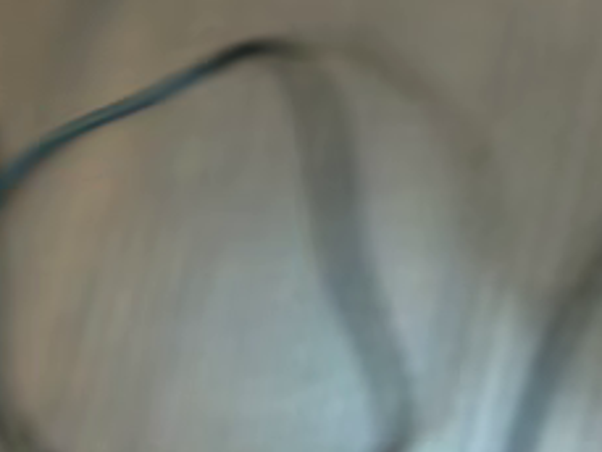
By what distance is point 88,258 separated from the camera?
314mm

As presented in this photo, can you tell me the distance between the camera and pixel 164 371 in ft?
0.991

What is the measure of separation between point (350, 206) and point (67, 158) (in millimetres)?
113

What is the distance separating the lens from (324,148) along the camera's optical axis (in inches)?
11.17

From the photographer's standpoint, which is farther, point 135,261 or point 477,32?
point 135,261

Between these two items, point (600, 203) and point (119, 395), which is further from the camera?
point (119, 395)

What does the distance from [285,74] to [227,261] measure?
0.219 feet

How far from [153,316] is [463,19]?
0.146m

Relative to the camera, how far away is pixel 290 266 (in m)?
0.287

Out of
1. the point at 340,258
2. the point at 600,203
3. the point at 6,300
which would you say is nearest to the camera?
the point at 600,203

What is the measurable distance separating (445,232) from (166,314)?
0.103m

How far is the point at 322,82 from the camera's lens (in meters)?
0.285

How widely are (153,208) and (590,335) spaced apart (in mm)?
153

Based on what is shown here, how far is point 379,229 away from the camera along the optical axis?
0.907ft

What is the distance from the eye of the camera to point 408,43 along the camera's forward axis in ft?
0.903

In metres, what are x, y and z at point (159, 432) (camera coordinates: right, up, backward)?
(-0.051, -0.074, -0.302)

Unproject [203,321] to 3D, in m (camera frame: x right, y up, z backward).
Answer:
(-0.034, -0.033, -0.297)

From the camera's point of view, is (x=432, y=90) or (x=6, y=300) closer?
(x=432, y=90)

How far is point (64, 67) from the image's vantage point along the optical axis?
321 mm

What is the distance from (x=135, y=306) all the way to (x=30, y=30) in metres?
0.115

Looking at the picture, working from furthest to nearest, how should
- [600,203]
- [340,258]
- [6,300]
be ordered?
[6,300] → [340,258] → [600,203]

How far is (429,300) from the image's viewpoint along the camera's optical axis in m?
0.270

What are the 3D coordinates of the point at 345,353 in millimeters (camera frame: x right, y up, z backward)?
(14, -42, -279)
